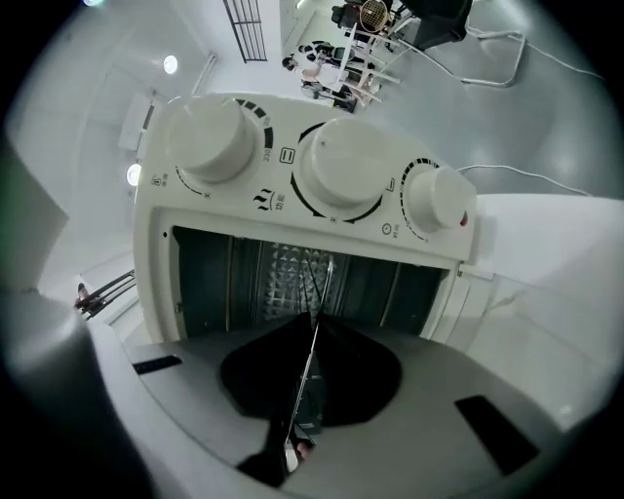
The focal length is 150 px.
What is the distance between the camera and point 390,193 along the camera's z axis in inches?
2.93

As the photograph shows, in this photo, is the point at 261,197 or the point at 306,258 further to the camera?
the point at 306,258

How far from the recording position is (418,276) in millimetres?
137

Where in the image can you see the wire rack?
(323, 291)

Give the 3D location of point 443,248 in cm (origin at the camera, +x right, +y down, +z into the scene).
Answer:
(9.3, 0.2, 8.8)

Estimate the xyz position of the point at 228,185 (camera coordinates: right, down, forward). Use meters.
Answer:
(-0.040, -0.028, 0.060)

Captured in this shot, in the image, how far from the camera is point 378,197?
2.90 inches

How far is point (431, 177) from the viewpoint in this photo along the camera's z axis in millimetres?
66

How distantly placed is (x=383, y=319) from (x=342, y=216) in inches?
6.45

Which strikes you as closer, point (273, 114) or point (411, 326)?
point (273, 114)

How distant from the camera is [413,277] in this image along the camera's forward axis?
142 mm

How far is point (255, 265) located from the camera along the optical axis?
1.074 feet

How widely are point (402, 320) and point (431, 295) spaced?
4.7 cm

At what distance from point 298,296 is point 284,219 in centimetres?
31.7

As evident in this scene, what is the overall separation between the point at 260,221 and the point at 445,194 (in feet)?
0.337

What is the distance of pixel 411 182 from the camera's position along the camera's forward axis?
0.246 ft

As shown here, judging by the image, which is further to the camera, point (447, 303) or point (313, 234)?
point (447, 303)

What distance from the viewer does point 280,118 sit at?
0.190 ft
